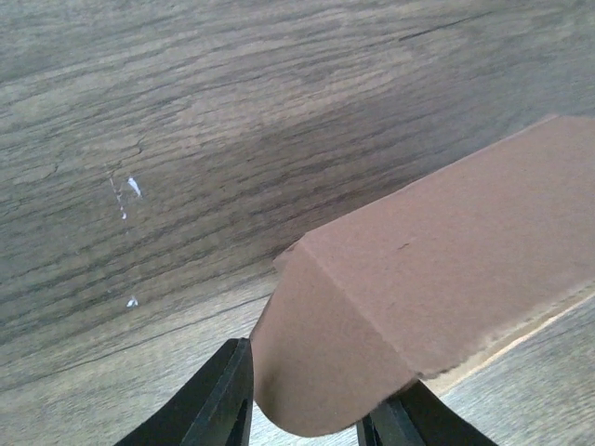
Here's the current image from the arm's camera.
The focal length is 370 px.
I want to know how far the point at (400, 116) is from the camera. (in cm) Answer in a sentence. Measured from the camera, the point at (400, 116) is 23cm away.
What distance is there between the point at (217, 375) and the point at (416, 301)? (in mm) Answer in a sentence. Between the point at (217, 375) and the point at (416, 301), the distance is 45mm.
